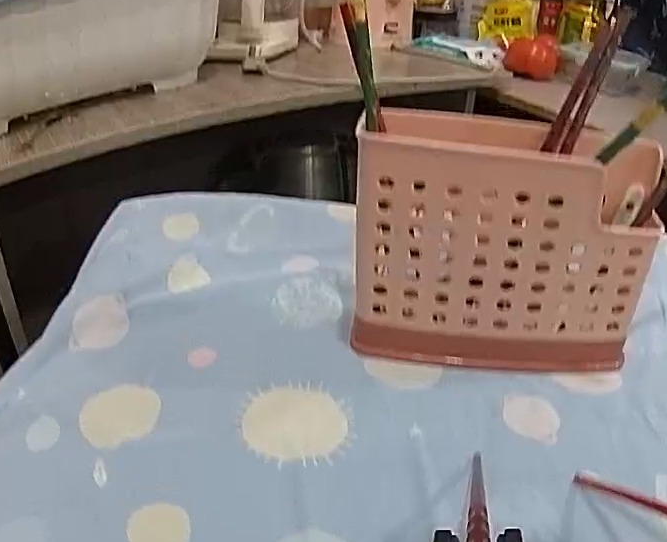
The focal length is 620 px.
> I want to know how far the pink holder @ (x=492, y=249) is from the camera. No need to be exact. Spell it out.
thirty-five centimetres
> Compute the depth of the point at (x=255, y=262) in camera coordinates. No need to be exact. Spell it out.
fifty centimetres
> Give me the range from the camera to the table @ (x=177, y=439). No need to be exact. Spell it out.
thirty-four centimetres
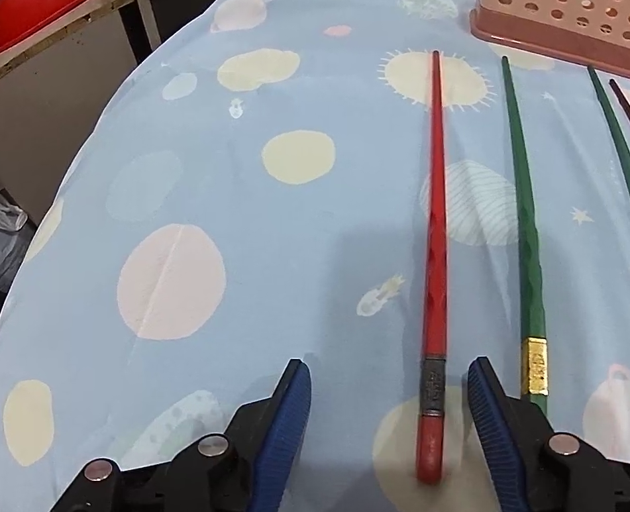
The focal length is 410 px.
> I want to know how far the red chopstick @ (x=433, y=254) is from the camera. No need to be exact. Spell it out.
fifteen centimetres
> Compute the depth of the point at (x=494, y=290) in camera coordinates. No need to be exact. Spell it out.
fourteen centimetres
> Give me the range from the camera to the point at (x=342, y=499). No need to be exact. Spell it out.
ten centimetres
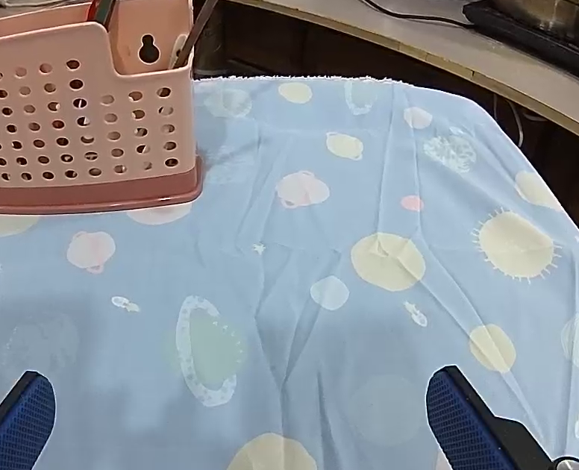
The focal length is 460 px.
> I want to know how far the point at (x=206, y=93) is from the camera. No need to be exact. Spell it out.
forty-six centimetres
> Compute the depth of the point at (x=33, y=100) in camera coordinates. No need to be exact. Spell it out.
twenty-seven centimetres
> Give me the range from the camera to the curved counter @ (x=459, y=37). No need to be exact. Spell it out.
sixty-eight centimetres
